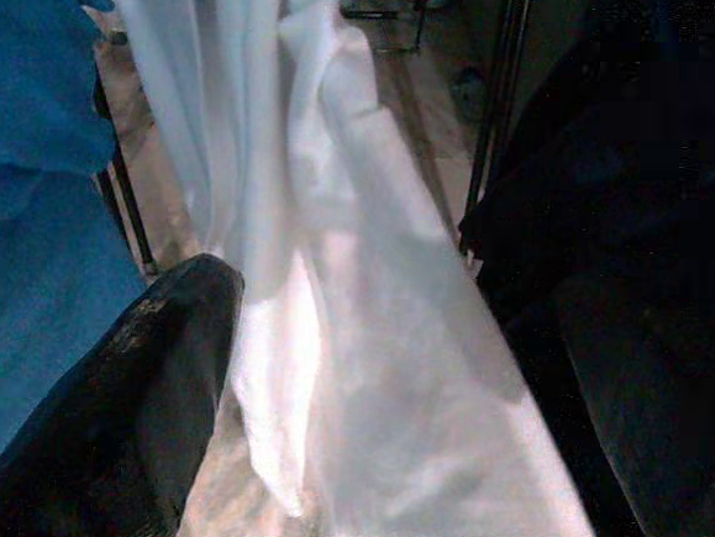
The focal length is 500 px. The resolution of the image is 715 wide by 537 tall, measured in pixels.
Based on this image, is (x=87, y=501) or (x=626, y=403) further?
(x=626, y=403)

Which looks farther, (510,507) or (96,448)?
(510,507)

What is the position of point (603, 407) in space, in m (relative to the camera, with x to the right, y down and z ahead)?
(0.043, 0.024, 0.086)

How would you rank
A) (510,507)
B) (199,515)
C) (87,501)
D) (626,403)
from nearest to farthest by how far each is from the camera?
(87,501)
(626,403)
(510,507)
(199,515)

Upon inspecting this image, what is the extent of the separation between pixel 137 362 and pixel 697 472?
0.075m

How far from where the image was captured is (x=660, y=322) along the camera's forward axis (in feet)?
0.244

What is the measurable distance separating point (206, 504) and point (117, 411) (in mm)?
736

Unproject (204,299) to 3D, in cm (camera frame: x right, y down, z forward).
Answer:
(-2.5, 0.5, 8.1)

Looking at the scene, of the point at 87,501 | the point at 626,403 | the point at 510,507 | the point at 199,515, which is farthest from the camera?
the point at 199,515

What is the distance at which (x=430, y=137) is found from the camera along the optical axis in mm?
1002

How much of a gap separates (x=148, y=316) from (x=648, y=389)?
2.94 inches

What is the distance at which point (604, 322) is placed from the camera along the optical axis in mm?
86

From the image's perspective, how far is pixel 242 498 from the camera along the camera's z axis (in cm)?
70.4

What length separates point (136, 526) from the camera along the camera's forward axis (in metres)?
0.065

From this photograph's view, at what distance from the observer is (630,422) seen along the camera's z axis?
78mm

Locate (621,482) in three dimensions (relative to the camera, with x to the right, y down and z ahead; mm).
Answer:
(43, 35, 80)

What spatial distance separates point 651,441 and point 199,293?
0.240 feet

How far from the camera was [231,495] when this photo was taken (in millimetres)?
705

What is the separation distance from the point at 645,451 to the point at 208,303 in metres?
0.072

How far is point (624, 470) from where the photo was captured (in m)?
0.080

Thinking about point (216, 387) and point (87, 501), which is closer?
point (87, 501)

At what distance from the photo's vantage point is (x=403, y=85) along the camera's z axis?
1.063 meters
